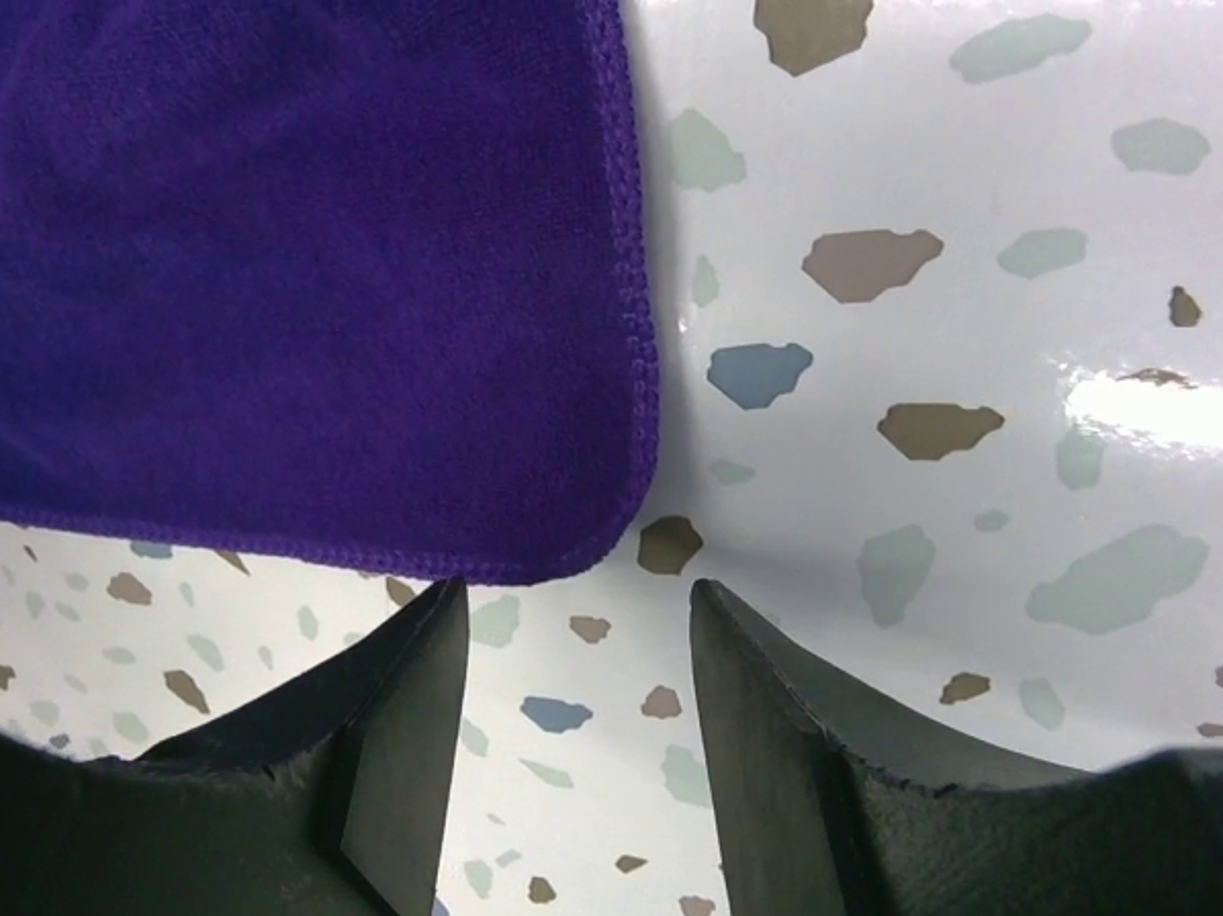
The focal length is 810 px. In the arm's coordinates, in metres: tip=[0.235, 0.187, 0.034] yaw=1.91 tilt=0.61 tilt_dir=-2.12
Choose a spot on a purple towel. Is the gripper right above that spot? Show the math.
Purple towel: at (279, 275)
Where the gripper would land: (614, 557)
Offset right in the image ≈ -0.078 m
Offset up in the image ≈ 0.052 m
Image right, in the arm's axes = (cos(yaw), sin(yaw)) = (cos(1.91), sin(1.91)) = (-0.333, 0.943)
Image up, in the arm's axes = (-sin(yaw), cos(yaw)) = (-0.943, -0.333)
Move = offset right · image right + offset up · image up = -0.078 · (-0.333, 0.943) + 0.052 · (-0.943, -0.333) = (-0.023, -0.091) m
New position = tip + move = (0.235, 0.187) + (-0.023, -0.091) = (0.212, 0.096) m
Length of the move = √((-0.023)² + (-0.091)²) = 0.094 m
Lined up (within 0.02 m)? 0.094 ≥ 0.02, so no
